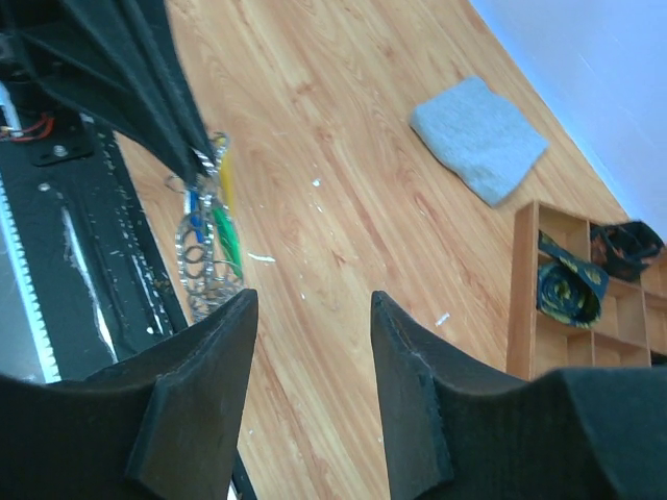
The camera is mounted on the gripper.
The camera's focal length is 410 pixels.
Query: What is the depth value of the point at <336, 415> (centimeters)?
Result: I'd estimate 46.3 cm.
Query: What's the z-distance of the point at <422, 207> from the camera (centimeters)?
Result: It's 59.4 cm away.
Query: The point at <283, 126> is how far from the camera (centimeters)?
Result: Depth: 59.6 cm.
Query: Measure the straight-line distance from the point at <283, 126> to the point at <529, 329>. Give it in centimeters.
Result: I'd say 43.4 cm.
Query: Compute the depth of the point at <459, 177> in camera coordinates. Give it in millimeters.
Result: I'd estimate 629 mm.
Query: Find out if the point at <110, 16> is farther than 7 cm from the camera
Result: yes
